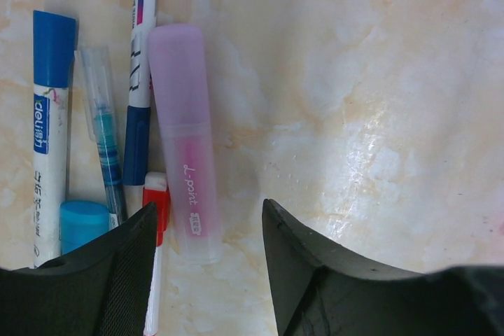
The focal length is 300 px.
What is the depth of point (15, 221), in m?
0.176
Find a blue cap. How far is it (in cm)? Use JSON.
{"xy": [53, 26], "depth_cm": 12.8}
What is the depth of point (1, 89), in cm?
15.1
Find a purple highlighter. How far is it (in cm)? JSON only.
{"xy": [175, 40], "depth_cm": 12.5}
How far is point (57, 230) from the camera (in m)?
0.161
